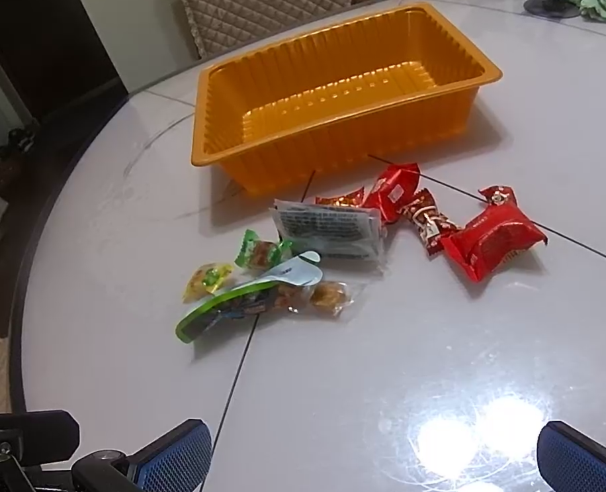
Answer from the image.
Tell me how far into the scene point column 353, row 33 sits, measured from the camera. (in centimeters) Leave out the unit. 54.6
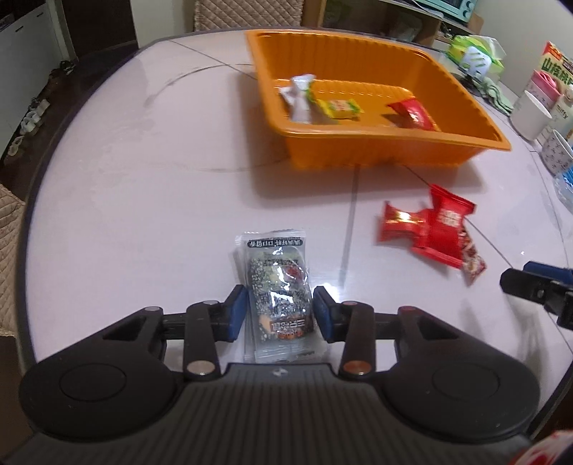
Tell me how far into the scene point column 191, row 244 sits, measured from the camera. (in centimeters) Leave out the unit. 19.4
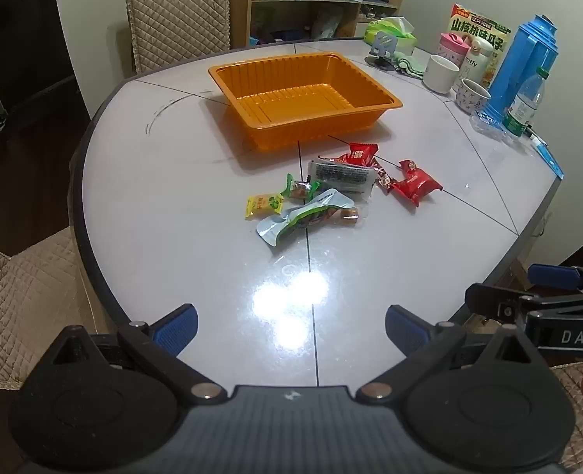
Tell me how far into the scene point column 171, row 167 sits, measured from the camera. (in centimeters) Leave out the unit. 39.1
